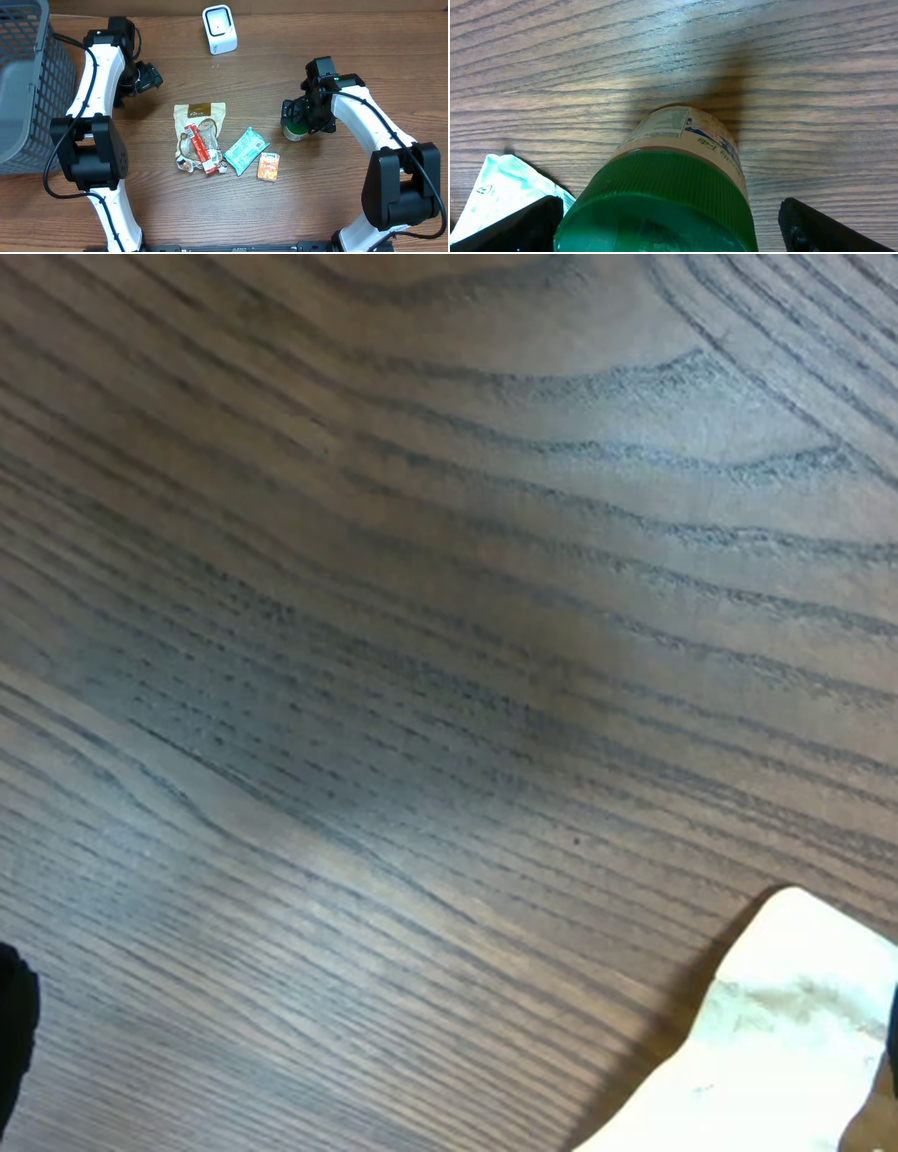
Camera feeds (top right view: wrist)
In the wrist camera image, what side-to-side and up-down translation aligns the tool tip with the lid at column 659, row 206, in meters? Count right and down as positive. (-0.003, -0.023)
